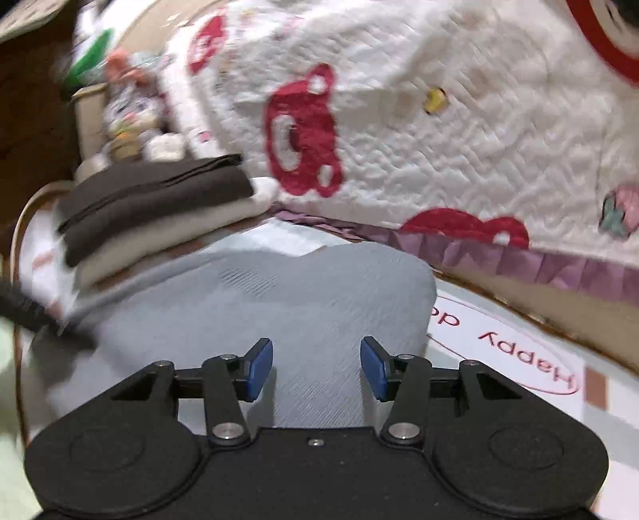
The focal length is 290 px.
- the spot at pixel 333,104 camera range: 420 millimetres
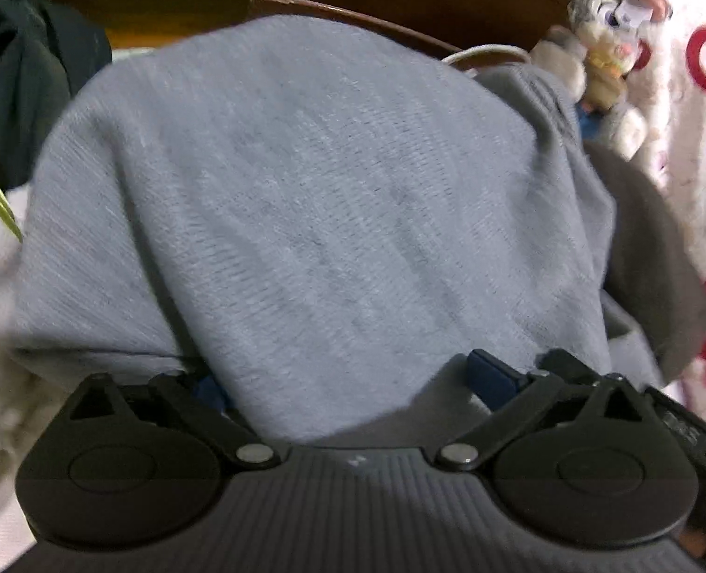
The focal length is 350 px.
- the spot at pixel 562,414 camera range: 81 millimetres
